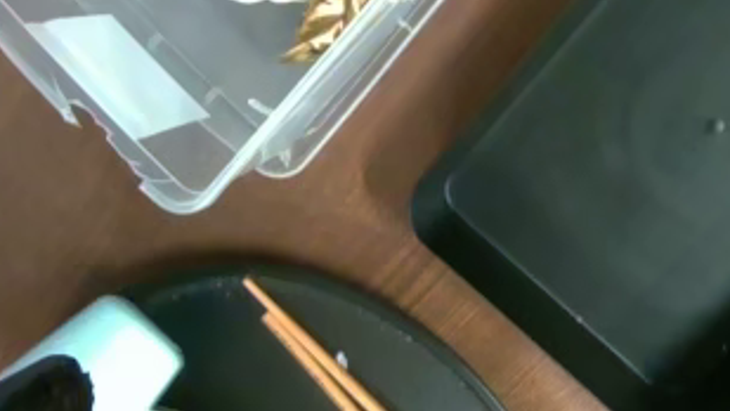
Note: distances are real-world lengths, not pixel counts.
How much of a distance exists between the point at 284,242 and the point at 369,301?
0.062m

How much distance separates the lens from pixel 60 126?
0.502m

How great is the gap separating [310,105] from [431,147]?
3.02 inches

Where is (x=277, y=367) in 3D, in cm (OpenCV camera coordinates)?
(-5.1, 9.6, 48.7)

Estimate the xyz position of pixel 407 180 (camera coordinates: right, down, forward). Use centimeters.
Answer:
(2.5, -1.5, 43.2)

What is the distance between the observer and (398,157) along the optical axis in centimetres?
42.9

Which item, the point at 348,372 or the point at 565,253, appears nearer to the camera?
the point at 565,253

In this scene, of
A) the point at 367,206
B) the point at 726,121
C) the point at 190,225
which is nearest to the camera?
the point at 726,121

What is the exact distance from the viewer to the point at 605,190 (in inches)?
15.45

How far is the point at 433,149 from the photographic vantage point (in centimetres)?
42.1

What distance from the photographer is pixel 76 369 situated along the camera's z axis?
3.99 inches

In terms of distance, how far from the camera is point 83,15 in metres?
0.425

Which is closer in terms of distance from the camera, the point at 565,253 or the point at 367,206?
the point at 565,253

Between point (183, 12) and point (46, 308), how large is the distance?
227mm

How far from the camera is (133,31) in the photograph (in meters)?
0.445

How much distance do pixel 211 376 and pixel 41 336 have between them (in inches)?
5.11

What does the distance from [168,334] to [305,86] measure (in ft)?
0.799

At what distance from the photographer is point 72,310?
0.536 m

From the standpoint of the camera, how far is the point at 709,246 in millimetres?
382

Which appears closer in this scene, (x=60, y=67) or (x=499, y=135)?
(x=60, y=67)

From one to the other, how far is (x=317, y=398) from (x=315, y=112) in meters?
0.178

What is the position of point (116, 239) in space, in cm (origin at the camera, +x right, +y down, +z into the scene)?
(-15.5, 2.0, 50.9)

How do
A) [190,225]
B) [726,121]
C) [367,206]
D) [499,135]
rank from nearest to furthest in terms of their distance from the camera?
[726,121]
[499,135]
[367,206]
[190,225]
